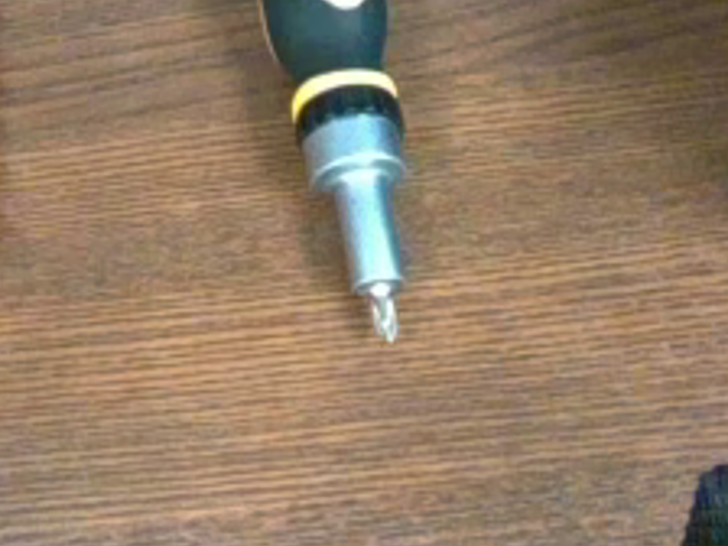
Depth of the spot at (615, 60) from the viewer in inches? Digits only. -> 11
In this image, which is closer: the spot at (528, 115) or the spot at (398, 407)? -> spot at (398, 407)
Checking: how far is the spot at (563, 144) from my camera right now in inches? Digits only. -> 10
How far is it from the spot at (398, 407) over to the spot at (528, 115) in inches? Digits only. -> 3
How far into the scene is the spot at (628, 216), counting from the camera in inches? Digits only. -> 10
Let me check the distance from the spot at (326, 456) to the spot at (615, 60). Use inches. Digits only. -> 5
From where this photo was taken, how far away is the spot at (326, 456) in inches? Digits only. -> 9
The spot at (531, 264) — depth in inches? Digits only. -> 10
